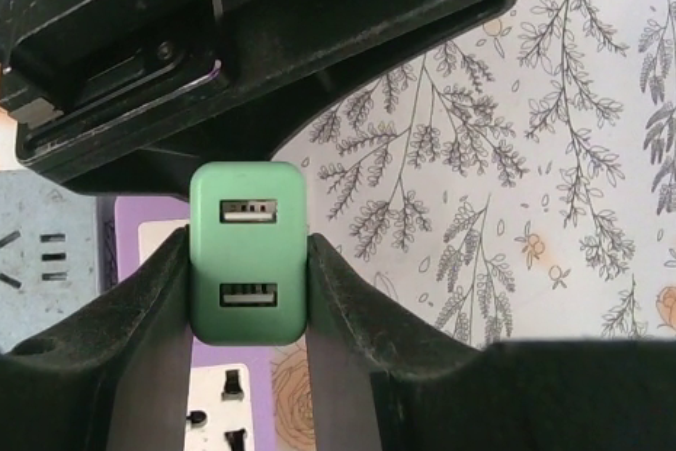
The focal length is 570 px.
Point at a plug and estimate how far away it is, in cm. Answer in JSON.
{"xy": [246, 205], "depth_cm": 12.5}
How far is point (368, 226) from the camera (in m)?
0.23
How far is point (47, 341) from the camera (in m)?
0.08
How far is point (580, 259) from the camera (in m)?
0.24
